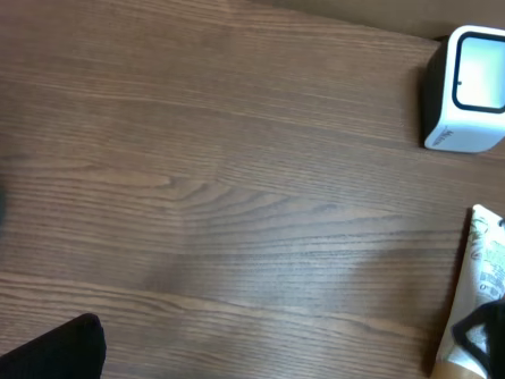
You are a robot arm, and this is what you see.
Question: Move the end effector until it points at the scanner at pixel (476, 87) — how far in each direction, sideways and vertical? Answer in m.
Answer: 0.203 to the right; 0.010 up

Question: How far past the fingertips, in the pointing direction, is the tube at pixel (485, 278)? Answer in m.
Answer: 0.267

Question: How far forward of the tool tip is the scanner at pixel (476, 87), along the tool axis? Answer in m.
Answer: 0.353

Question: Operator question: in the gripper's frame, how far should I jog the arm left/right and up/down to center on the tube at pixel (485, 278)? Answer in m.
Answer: 0.218 to the right; 0.185 down

